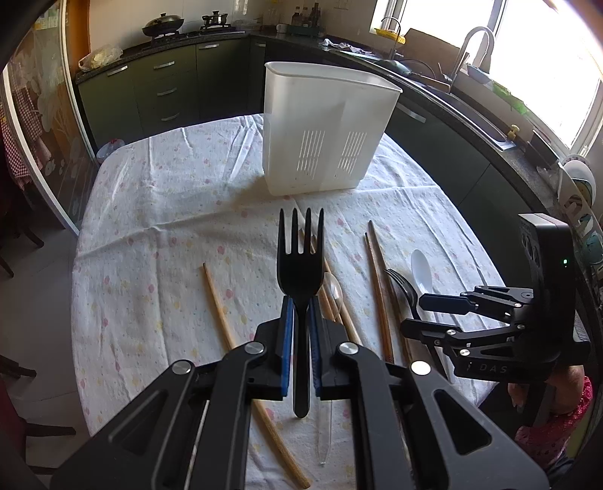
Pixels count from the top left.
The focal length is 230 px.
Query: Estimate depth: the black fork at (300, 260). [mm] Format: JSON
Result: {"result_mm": 136}
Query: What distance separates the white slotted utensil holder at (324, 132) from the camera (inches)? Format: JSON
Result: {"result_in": 8.8}
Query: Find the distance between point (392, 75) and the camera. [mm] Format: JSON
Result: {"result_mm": 604}
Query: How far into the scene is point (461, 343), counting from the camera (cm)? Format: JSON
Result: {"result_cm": 12.9}
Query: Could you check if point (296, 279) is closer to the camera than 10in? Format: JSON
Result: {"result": true}
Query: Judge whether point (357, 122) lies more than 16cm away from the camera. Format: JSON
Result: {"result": true}
